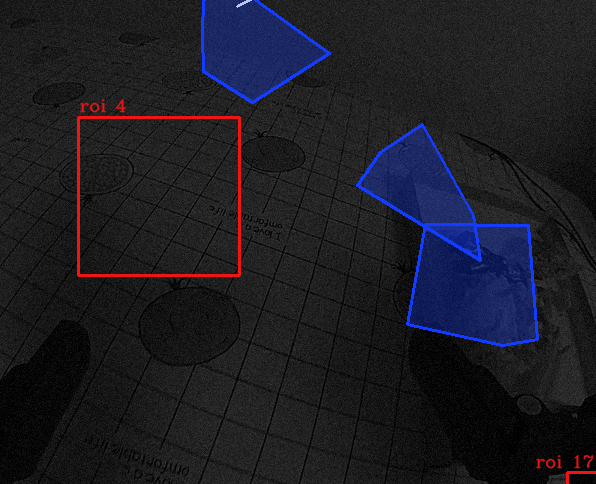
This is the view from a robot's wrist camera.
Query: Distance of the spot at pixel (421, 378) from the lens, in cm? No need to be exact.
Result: around 11 cm
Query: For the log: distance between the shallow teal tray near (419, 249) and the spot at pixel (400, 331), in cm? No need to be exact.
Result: around 8 cm
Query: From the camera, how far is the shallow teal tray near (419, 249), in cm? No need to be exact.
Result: around 33 cm
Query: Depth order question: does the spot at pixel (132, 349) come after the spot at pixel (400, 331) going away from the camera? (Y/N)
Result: N
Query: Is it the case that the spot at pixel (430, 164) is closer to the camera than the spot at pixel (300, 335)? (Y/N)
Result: N
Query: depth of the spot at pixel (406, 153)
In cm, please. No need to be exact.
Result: around 46 cm
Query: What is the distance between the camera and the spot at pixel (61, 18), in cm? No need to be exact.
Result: around 56 cm
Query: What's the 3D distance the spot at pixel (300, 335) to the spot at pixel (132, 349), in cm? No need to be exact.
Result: around 12 cm
